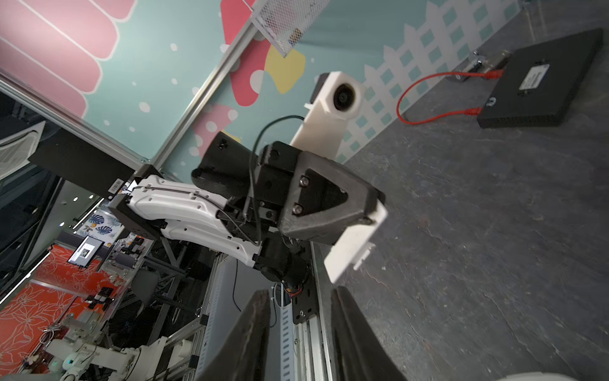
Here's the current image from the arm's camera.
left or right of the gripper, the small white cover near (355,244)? Right.
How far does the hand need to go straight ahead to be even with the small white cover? ~1.4 inches.
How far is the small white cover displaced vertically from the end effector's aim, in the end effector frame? 0.1 inches up.
